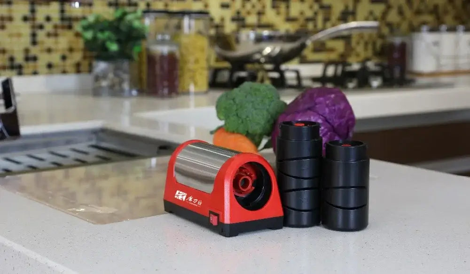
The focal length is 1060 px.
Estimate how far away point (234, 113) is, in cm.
174.8
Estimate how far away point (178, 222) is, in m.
1.489
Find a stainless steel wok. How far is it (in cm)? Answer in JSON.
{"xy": [285, 48], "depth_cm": 314.2}
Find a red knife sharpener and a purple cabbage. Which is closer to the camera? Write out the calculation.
Red knife sharpener: pixel (223, 189), depth ~ 141.6 cm
Purple cabbage: pixel (320, 113), depth ~ 167.2 cm
Compare the depths: 141.6 < 167.2
Closer: red knife sharpener
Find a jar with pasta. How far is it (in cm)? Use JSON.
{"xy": [193, 51], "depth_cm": 301.5}
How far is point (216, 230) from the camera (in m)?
1.432
